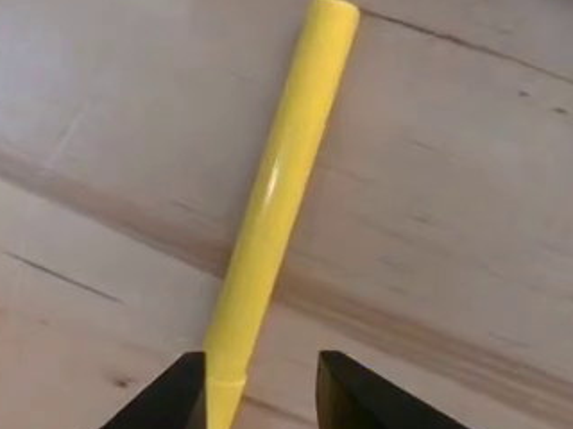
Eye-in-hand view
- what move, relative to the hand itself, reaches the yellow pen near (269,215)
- 1 mm to the right, 26 mm up, 16 mm forward.
